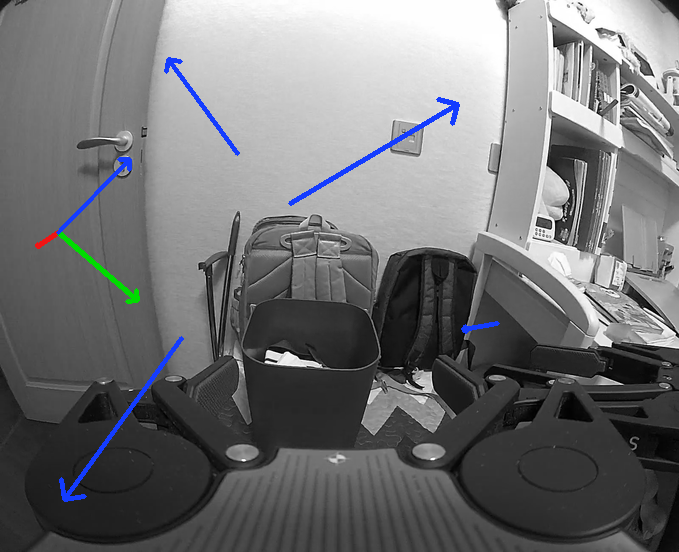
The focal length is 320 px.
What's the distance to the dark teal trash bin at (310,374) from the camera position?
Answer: 17.2 in.
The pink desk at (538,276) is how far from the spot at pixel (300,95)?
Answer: 27.5 in.
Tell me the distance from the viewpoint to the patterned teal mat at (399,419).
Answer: 28.1 in.
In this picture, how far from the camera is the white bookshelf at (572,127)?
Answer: 22.3 in.
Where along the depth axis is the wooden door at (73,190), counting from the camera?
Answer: 23.2 in.
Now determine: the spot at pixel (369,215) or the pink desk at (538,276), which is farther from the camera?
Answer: The spot at pixel (369,215).
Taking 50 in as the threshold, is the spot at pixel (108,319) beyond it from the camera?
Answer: Nope.
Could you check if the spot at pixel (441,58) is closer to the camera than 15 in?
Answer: Nope.
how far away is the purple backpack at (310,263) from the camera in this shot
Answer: 26.5 in.
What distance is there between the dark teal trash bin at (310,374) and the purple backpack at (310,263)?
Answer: 11.5 in.
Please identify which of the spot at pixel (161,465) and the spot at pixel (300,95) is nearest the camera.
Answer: The spot at pixel (161,465).
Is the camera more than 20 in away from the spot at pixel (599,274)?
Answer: Yep.
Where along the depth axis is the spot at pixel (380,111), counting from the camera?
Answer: 28.6 in.
